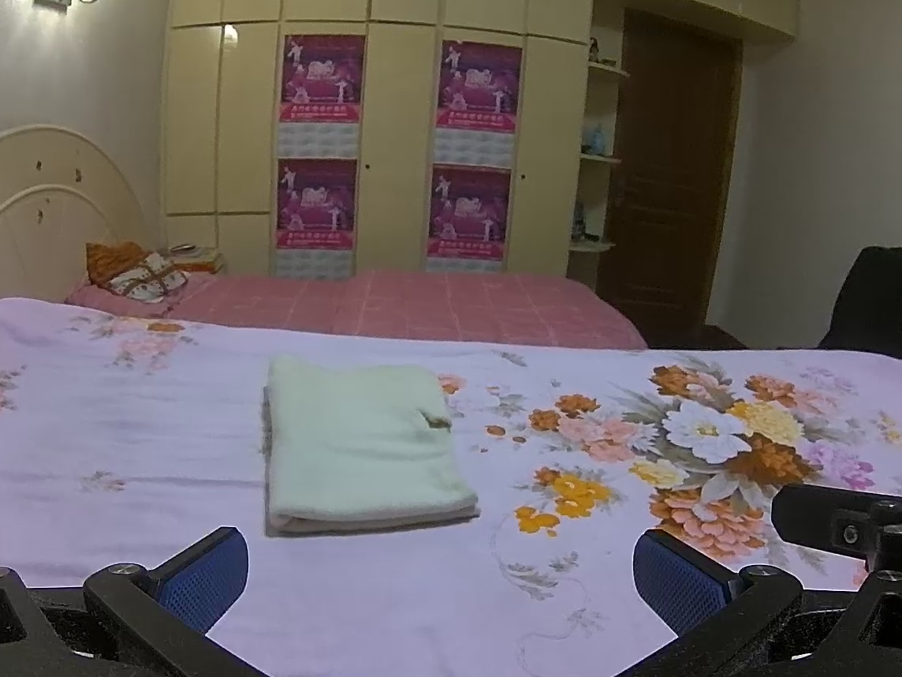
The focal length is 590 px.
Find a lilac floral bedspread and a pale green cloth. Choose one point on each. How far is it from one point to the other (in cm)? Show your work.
Lilac floral bedspread: at (48, 470), depth ≈ 45.9 cm
Pale green cloth: at (363, 449), depth ≈ 52.4 cm
Difference across the image ≈ 30.0 cm
Depth difference = 52.4 - 45.9 = 6.5 cm
Distance = sqrt(difference across the image^2 + depth difference^2) = sqrt(30.0^2 + 6.5^2) = 30.7 cm
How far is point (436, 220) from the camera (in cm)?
268.9
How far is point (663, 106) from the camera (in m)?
2.857
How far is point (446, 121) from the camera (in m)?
2.493
